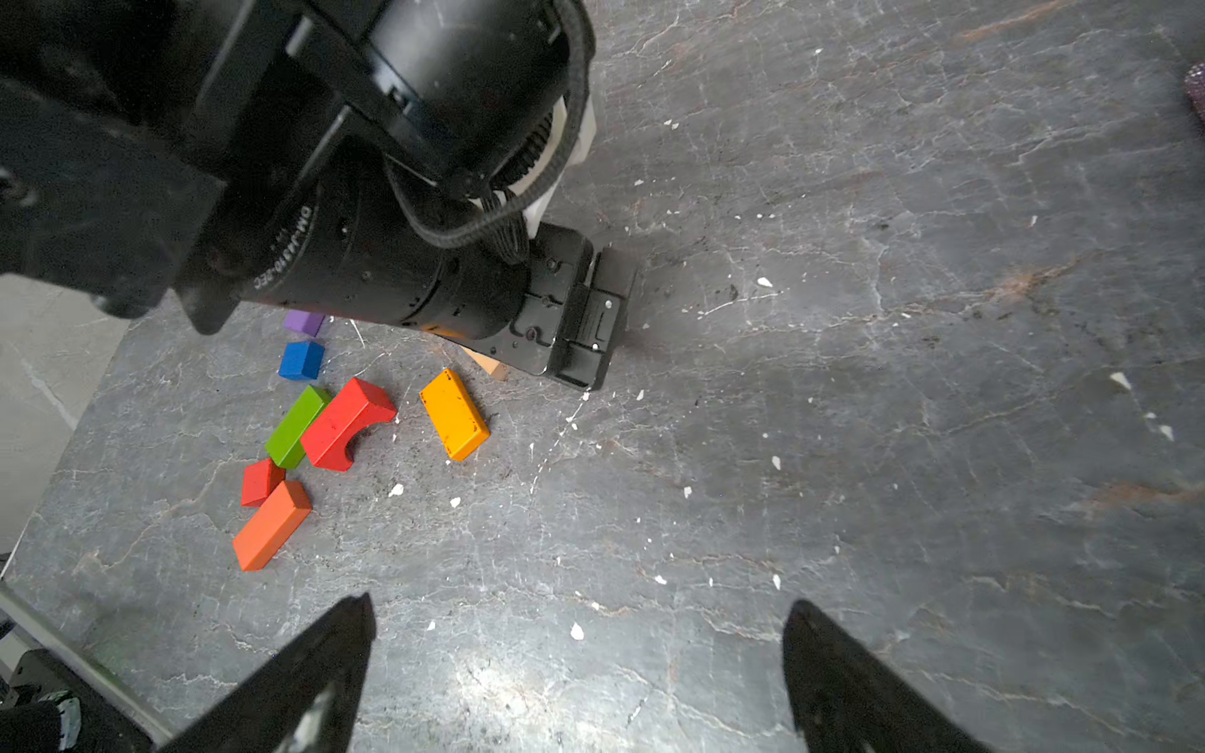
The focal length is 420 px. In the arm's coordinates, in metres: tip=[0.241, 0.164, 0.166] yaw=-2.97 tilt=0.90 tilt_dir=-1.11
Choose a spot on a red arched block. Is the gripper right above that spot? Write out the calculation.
Red arched block: pixel (361, 406)
Where the gripper would land: (667, 580)
Offset right in the image ≈ -0.209 m
Offset up in the image ≈ 0.107 m
Image right, in the arm's axes = (cos(yaw), sin(yaw)) = (cos(-2.97), sin(-2.97)) = (-0.985, -0.171)
Image up, in the arm's axes = (-sin(yaw), cos(yaw)) = (0.171, -0.985)
Move = offset right × image right + offset up × image up = -0.209 × (-0.985, -0.171) + 0.107 × (0.171, -0.985) = (0.224, -0.070) m
New position = tip + move = (0.241, 0.164) + (0.224, -0.070) = (0.465, 0.094) m
Distance to move = √(0.224² + (-0.070)²) = 0.235 m
Lined up (within 0.02 m)? 0.235 ≥ 0.02, so no
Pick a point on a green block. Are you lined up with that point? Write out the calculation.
Green block: pixel (286, 450)
Where the gripper would land: (667, 580)
Offset right in the image ≈ -0.297 m
Offset up in the image ≈ 0.086 m
Image right, in the arm's axes = (cos(yaw), sin(yaw)) = (cos(-2.97), sin(-2.97)) = (-0.985, -0.171)
Image up, in the arm's axes = (-sin(yaw), cos(yaw)) = (0.171, -0.985)
Move = offset right × image right + offset up × image up = -0.297 × (-0.985, -0.171) + 0.086 × (0.171, -0.985) = (0.307, -0.034) m
New position = tip + move = (0.241, 0.164) + (0.307, -0.034) = (0.548, 0.130) m
Distance to move = √(0.307² + (-0.034)²) = 0.309 m
Lined up (within 0.02 m)? 0.309 ≥ 0.02, so no
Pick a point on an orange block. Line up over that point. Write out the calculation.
Orange block: pixel (282, 511)
Where the gripper would land: (667, 580)
Offset right in the image ≈ -0.286 m
Offset up in the image ≈ 0.042 m
Image right, in the arm's axes = (cos(yaw), sin(yaw)) = (cos(-2.97), sin(-2.97)) = (-0.985, -0.171)
Image up, in the arm's axes = (-sin(yaw), cos(yaw)) = (0.171, -0.985)
Move = offset right × image right + offset up × image up = -0.286 × (-0.985, -0.171) + 0.042 × (0.171, -0.985) = (0.289, 0.008) m
New position = tip + move = (0.241, 0.164) + (0.289, 0.008) = (0.530, 0.172) m
Distance to move = √(0.289² + 0.008²) = 0.289 m
Lined up to begin with (within 0.02 m)? 0.289 ≥ 0.02, so no
